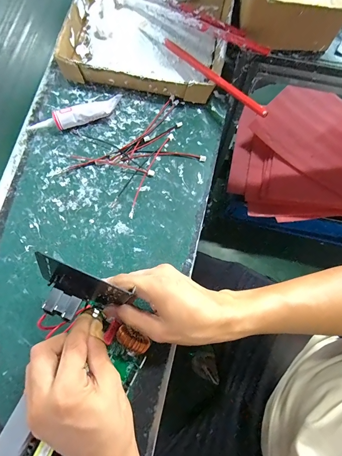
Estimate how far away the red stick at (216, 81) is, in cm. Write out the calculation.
Endpoints: (164, 42), (266, 115)
True span ≈ 17.4 cm
Apparent span = √((266 − 164)² + (115 − 42)²) = 125 px
Focal length ≈ 260 px
Distance from the camera = focal length × true span ÷ apparent span = 260 × 17.4 ÷ 125 = 36.2 cm
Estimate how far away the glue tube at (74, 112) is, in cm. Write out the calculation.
Endpoints: (26, 129), (117, 104)
True span ≈ 13.3 cm
Apparent span = √((117 − 26)² + (129 − 104)²) = 94 px
Distance from the camera = focal length × true span ÷ apparent span = 260 × 13.3 ÷ 94 = 36.8 cm
